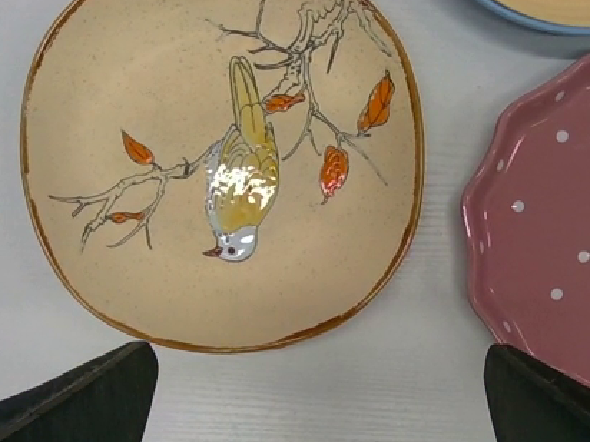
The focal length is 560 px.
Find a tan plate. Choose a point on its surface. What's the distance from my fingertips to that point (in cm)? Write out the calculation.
Where the fingertips would meet: at (320, 354), depth ≈ 14.9 cm
Tan plate: at (224, 123), depth ≈ 28.2 cm
Forward = object depth - fingertip depth = 28.2 - 14.9 = 13.3 cm
Right of the fingertips ≈ -5.4 cm
Down from the fingertips ≈ -10.1 cm
Straight-line distance = √(forward² + right² + down²) = √(13.3² + (-5.4)² + (-10.1)²) = 17.6 cm
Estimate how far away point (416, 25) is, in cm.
30.0
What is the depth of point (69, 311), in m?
0.305
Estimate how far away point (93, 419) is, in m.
0.113
